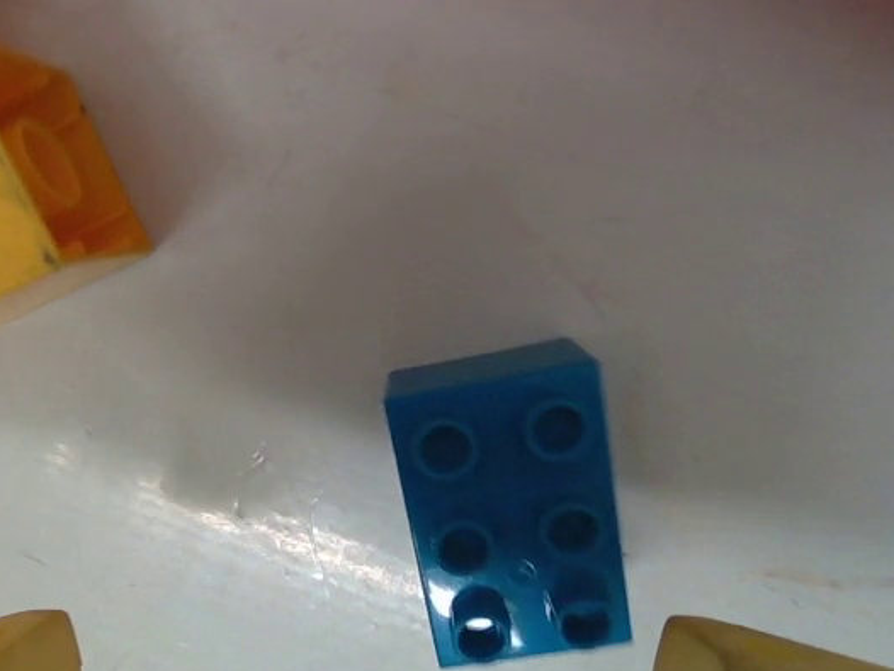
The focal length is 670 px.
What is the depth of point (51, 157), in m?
0.098
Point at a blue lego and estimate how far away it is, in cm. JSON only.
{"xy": [502, 442], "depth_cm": 10.0}
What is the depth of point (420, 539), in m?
0.104
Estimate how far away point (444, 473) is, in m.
0.099
